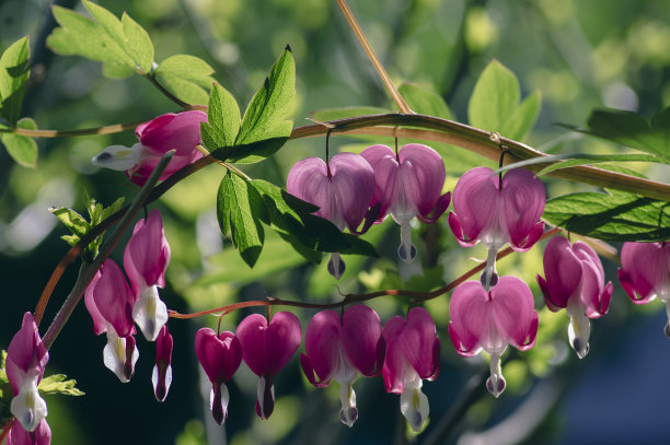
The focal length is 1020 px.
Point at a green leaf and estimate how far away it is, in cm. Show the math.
Pixel: (268, 114)
Endpoints: (249, 162), (290, 49)
Size in the image = √((290 − 249)² + (162 − 49)²) = 120 px
Real size ≈ 2.9 cm
Depth = focal length × real size ÷ size in the image = 1020 × 2.9 ÷ 120 = 24.6 cm
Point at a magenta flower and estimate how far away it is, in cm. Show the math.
Pixel: (148, 273)
Endpoints: (149, 212), (149, 340)
Size in the image = 340 − 212 = 128 px
Real size ≈ 3.1 cm
Depth = focal length × real size ÷ size in the image = 1020 × 3.1 ÷ 128 = 24.7 cm
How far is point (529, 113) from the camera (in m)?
0.342
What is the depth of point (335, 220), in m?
0.251
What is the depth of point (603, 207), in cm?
24.9
